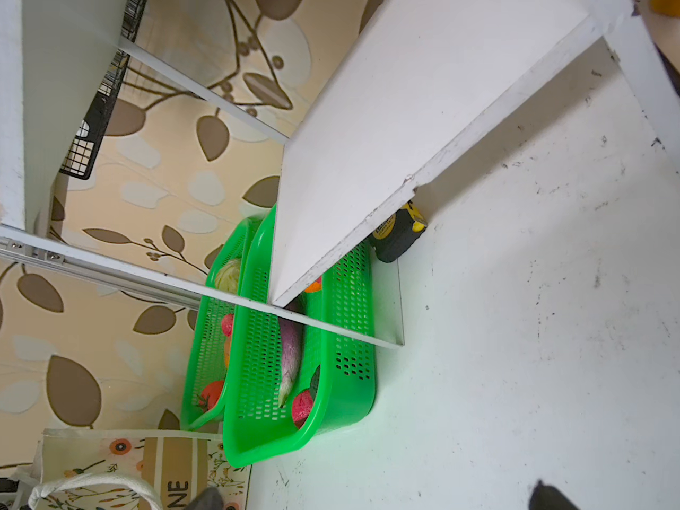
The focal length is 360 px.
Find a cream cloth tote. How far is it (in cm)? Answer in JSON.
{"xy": [99, 491], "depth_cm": 50.2}
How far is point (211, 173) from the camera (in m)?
0.649
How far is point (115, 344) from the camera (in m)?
0.814
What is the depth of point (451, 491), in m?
0.314
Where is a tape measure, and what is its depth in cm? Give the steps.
Position in the image: (396, 231)
Edge pixels: (375, 253), (420, 214)
Span in the image = sqrt((420 - 375)**2 + (253 - 214)**2) = 60 px
Actual span ~ 7.0 cm
Distance = focal length * actual span / span in the image = 360 * 7.0 / 60 = 42.0 cm
